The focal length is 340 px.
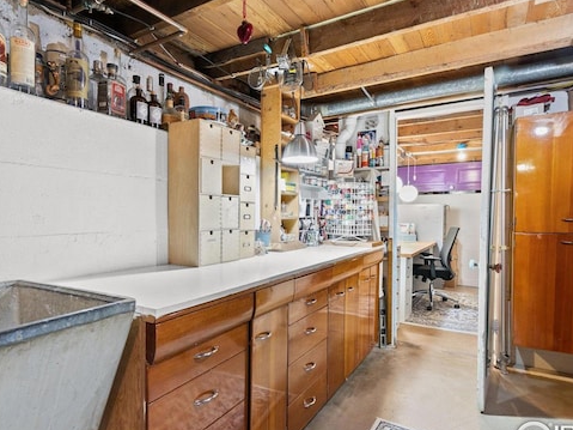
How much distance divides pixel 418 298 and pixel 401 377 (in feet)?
8.38

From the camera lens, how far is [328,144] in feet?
11.4

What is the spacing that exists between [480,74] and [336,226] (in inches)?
71.1

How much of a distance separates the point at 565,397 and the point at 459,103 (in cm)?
242

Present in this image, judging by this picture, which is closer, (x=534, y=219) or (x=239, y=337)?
(x=239, y=337)

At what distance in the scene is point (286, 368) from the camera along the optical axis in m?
1.70

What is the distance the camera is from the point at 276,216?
9.13 feet

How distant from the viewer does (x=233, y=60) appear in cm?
252

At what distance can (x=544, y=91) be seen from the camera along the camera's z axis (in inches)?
120

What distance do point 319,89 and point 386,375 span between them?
244 centimetres

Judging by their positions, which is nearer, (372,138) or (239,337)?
(239,337)

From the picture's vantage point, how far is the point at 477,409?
85.8 inches

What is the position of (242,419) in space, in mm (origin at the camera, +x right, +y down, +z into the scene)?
(-187, 862, 1385)

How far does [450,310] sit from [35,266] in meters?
4.54

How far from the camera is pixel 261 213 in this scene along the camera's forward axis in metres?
2.86

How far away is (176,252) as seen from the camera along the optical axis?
197cm

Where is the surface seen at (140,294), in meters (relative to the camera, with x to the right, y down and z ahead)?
(-0.54, 0.29, 1.22)

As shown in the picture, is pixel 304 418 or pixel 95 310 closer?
pixel 95 310

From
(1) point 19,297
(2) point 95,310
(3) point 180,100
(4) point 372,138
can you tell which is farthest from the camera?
(4) point 372,138

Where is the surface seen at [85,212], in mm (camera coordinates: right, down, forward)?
(-961, -9, 1590)

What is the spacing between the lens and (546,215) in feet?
9.08

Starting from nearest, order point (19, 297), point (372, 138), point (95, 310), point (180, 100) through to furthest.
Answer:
point (95, 310) → point (19, 297) → point (180, 100) → point (372, 138)

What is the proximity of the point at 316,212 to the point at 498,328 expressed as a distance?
1.96 m
